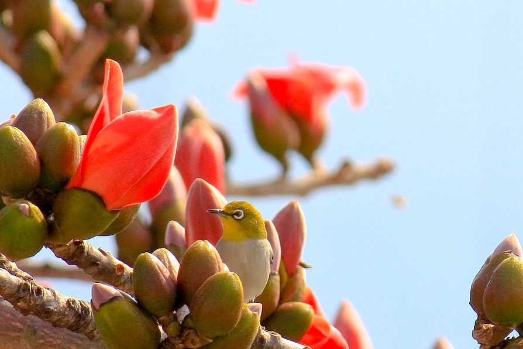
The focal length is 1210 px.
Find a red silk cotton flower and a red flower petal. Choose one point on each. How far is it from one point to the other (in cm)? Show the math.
Red silk cotton flower: at (126, 148), depth ~ 58.3 cm
Red flower petal: at (103, 111), depth ~ 60.5 cm
Offset across the image ~ 2.4 cm
Depth offset = 60.5 - 58.3 = 2.2 cm
Distance = sqrt(offset across the image**2 + depth offset**2) = sqrt(2.4**2 + 2.2**2) = 3.3 cm
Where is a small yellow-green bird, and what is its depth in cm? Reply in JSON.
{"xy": [245, 246], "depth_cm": 62.0}
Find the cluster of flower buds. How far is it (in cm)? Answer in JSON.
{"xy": [174, 293], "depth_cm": 55.1}
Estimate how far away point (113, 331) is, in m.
0.536
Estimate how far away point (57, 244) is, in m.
0.583
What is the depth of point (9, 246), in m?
0.555
